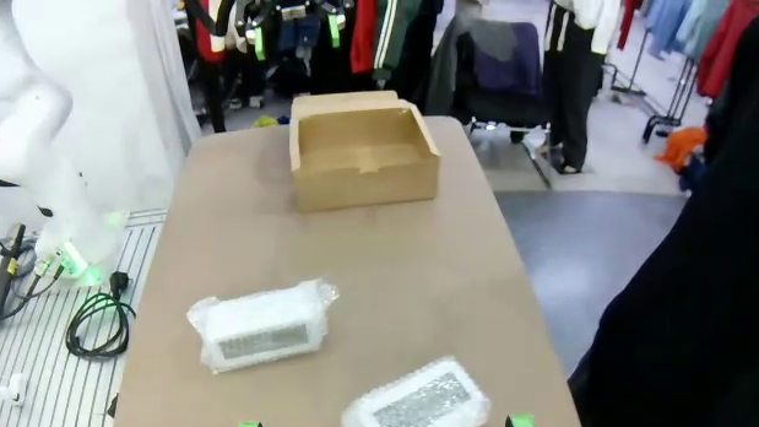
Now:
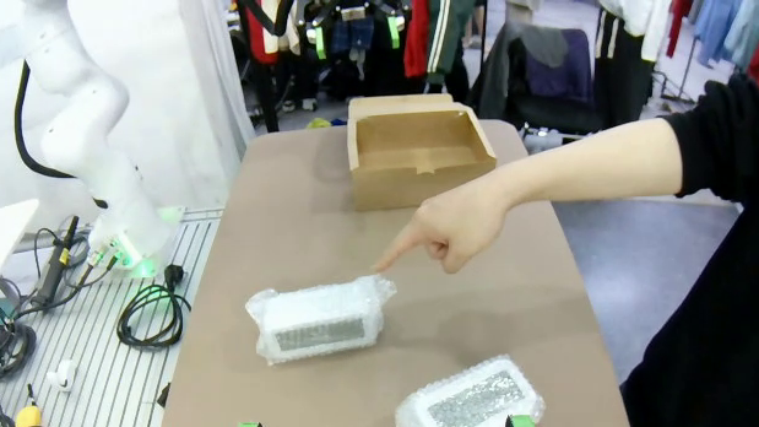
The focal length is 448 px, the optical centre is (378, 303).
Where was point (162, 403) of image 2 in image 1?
[112, 413]
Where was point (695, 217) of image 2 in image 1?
[644, 206]
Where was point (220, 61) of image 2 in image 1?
[167, 61]
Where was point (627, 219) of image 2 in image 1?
[576, 210]
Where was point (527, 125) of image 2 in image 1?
[475, 119]
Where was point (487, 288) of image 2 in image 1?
[431, 288]
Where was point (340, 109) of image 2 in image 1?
[286, 107]
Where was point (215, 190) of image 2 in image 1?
[162, 192]
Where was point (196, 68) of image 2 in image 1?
[142, 68]
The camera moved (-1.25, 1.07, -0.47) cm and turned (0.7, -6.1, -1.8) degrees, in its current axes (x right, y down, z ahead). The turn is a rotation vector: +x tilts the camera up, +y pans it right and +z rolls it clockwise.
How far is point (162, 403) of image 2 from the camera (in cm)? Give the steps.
In image 1: (112, 413)
Lens distortion: too large to triangulate
Depth ≈ 67.6 cm
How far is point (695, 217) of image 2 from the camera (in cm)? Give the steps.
In image 1: (644, 206)
Lens distortion: too large to triangulate
Depth ≈ 202.3 cm
